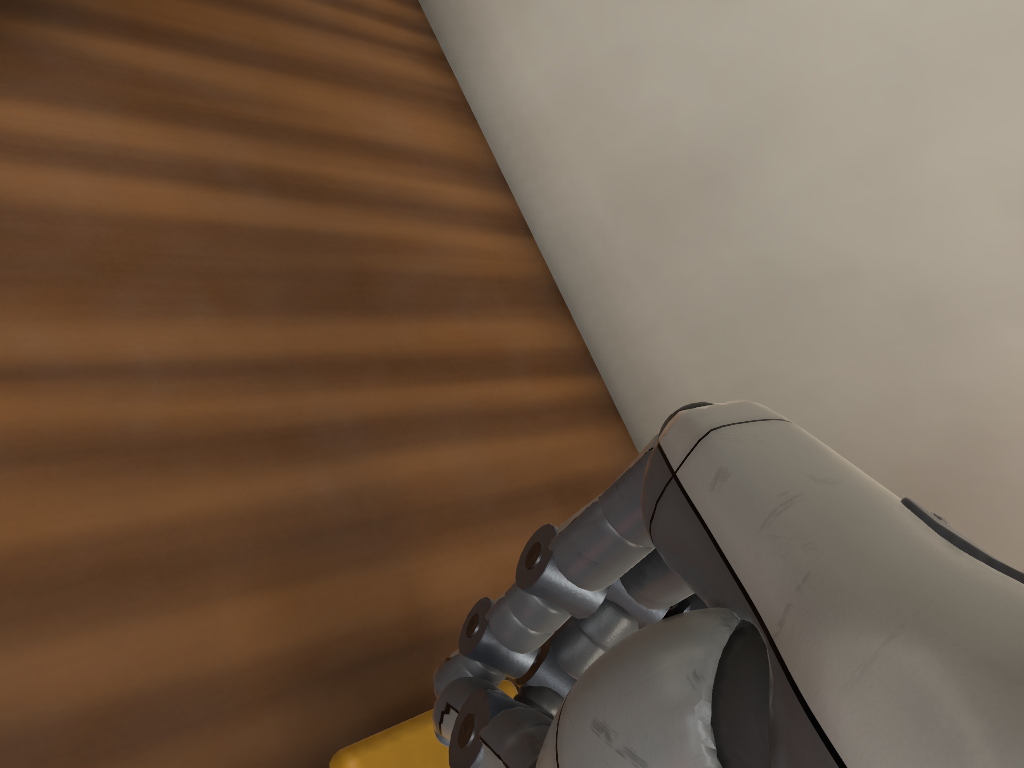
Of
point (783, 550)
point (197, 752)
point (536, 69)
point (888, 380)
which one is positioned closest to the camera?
point (783, 550)

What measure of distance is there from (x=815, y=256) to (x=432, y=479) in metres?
0.171

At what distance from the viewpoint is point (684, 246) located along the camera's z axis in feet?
1.106

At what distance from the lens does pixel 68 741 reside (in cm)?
18.5

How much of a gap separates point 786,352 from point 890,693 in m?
0.247

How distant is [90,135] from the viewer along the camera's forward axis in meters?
0.280

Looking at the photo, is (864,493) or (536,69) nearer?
(864,493)

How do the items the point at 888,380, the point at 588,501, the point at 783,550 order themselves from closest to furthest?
the point at 783,550
the point at 888,380
the point at 588,501

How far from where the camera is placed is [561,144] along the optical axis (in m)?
0.388

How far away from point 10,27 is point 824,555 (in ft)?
1.103

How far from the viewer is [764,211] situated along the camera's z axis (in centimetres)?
30.7

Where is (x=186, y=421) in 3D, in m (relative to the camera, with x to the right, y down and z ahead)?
(-0.105, 0.012, 0.244)

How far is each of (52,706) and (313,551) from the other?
0.081 meters

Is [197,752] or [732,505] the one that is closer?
[732,505]

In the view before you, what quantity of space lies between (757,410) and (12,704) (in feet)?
0.610

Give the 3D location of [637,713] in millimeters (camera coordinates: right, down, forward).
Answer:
(16, 42, 95)

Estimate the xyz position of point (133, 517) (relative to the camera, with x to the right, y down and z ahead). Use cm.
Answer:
(-11.0, 3.9, 22.0)

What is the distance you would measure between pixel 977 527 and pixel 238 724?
9.56 inches

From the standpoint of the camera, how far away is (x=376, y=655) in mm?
240

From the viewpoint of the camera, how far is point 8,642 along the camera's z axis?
0.618 ft

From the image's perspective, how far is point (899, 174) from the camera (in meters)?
0.268

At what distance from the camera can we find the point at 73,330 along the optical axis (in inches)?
9.40
